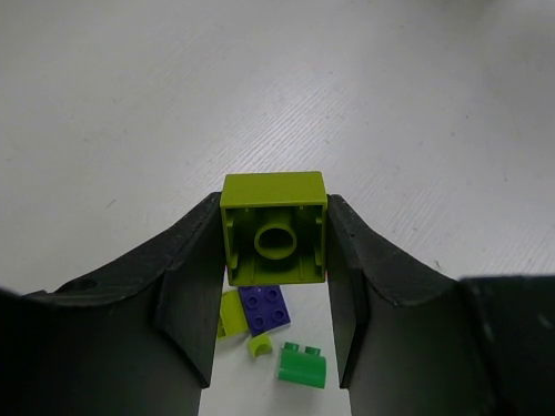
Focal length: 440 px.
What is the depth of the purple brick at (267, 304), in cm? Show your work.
True span ≈ 3.1 cm
Endpoints: (244, 312), (283, 300)
Span in pixels = sqrt((283 - 244)^2 + (312 - 300)^2) = 41 px
Distance from the camera = focal length * true span / span in pixels = 440 * 3.1 / 41 = 33.3 cm
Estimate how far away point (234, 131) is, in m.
0.396
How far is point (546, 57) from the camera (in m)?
0.461
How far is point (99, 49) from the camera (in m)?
0.418
